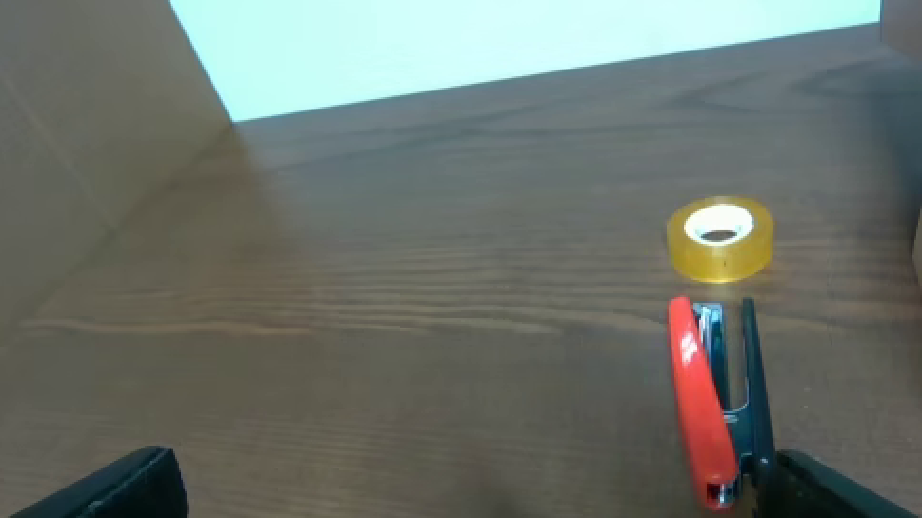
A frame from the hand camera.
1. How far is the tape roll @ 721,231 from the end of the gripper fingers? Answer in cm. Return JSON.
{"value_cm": 29.0}
